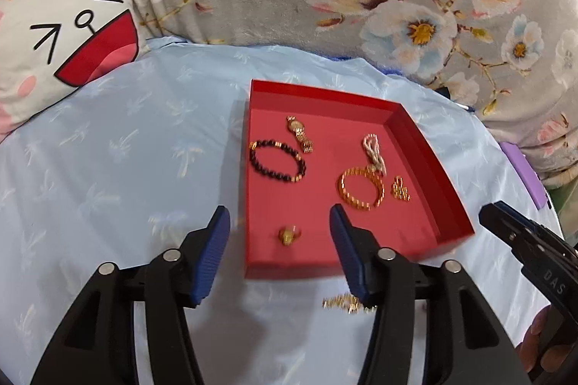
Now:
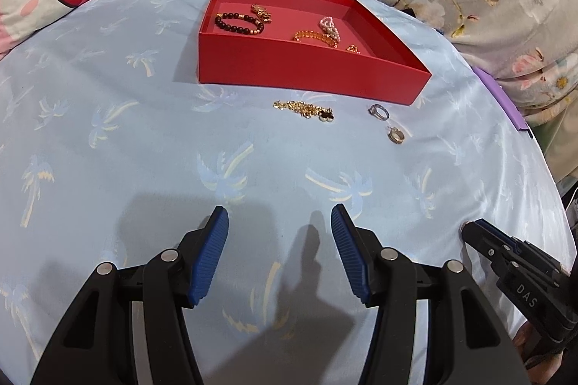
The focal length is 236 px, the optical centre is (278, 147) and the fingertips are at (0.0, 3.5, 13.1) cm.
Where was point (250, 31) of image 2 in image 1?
[291, 178]
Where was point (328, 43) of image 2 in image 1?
[373, 181]
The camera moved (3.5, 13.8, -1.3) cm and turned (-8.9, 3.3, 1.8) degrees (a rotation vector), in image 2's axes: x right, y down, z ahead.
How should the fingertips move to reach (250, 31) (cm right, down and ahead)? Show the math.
Same point in image 1: (291, 178)
Lens distortion: too large to triangulate
Depth ≈ 26.5 cm
Right of the camera ≈ -3.4 cm
Down from the camera ≈ -14.4 cm
Offset = (right, down, depth) − fingertips = (-3.4, -14.4, 26.5) − (0.0, 3.5, 13.1) = (-3.4, -17.9, 13.4) cm
Between the fingers? no
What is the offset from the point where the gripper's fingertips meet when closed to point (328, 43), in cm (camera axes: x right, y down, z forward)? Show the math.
Same point in image 1: (373, 181)
Lens distortion: too large to triangulate
Depth ≈ 29.7 cm
Right of the camera ≈ 6.8 cm
Down from the camera ≈ -14.4 cm
Offset = (right, down, depth) − fingertips = (6.8, -14.4, 29.7) − (0.0, 3.5, 13.1) = (6.8, -17.9, 16.6) cm
Between the fingers? no
